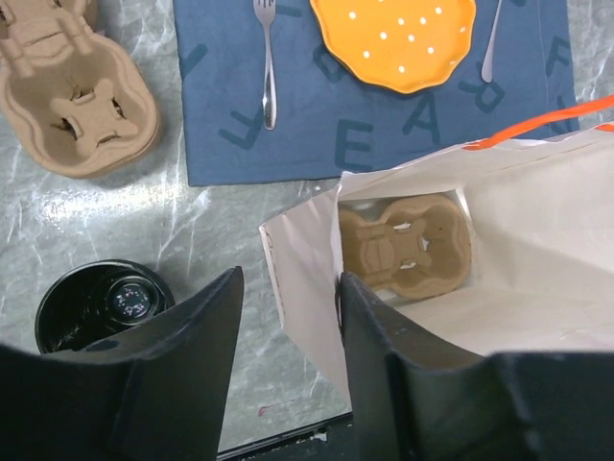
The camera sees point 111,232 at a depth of 361 mm.
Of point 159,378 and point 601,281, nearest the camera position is point 159,378.
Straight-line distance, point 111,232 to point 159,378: 336 mm.
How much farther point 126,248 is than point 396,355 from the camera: 296 mm.
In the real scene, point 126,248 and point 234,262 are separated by 106 mm, point to point.
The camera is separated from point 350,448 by 423 mm.
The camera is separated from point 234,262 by 390 mm.
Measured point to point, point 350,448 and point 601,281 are 303 mm apart.
